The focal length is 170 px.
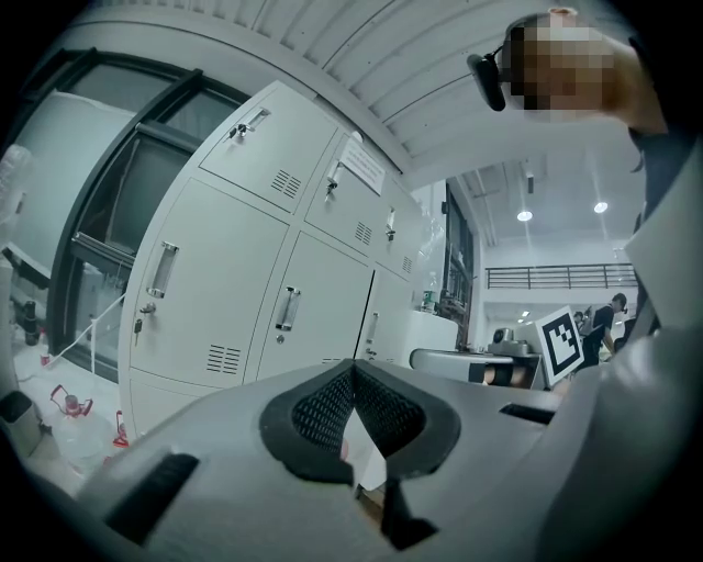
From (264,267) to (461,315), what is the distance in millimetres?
2920

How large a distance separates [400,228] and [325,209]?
1.273 feet

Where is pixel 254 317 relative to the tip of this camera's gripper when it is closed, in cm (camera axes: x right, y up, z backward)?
(-23.1, -3.7, -23.1)

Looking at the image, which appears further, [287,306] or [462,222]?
[462,222]

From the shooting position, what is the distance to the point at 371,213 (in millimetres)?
601

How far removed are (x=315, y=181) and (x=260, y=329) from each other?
17.13 inches

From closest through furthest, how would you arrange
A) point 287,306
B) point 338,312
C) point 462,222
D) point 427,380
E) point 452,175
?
point 427,380
point 287,306
point 338,312
point 452,175
point 462,222

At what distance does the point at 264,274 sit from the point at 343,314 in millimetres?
258

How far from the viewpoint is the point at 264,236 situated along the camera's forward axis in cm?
35.9

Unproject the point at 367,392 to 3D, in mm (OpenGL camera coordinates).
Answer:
(9, -64, -82)

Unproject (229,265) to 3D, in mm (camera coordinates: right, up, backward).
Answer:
(-265, 28, -309)

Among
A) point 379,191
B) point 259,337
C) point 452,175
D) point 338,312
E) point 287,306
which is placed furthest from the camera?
point 452,175

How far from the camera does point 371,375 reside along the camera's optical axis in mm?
82

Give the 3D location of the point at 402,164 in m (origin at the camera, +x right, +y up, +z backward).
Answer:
(0.524, 1.190, -1.485)

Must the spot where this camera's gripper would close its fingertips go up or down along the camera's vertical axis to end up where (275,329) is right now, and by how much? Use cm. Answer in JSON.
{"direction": "down", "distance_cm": 7.2}

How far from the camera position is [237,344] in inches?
12.29

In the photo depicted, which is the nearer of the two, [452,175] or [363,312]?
[363,312]

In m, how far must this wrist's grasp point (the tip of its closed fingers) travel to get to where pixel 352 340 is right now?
0.44

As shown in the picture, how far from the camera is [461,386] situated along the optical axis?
6.3 cm

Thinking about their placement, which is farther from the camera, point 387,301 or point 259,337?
point 387,301

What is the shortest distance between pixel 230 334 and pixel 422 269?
865 mm

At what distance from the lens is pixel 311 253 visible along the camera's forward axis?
0.44m

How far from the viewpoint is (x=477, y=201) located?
4006 millimetres

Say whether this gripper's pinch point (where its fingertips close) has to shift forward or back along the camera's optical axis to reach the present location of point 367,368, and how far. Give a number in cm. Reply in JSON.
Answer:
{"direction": "back", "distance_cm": 1.8}

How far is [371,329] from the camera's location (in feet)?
1.85

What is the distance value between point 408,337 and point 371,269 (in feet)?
1.28

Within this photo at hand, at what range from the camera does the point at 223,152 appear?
0.28 metres
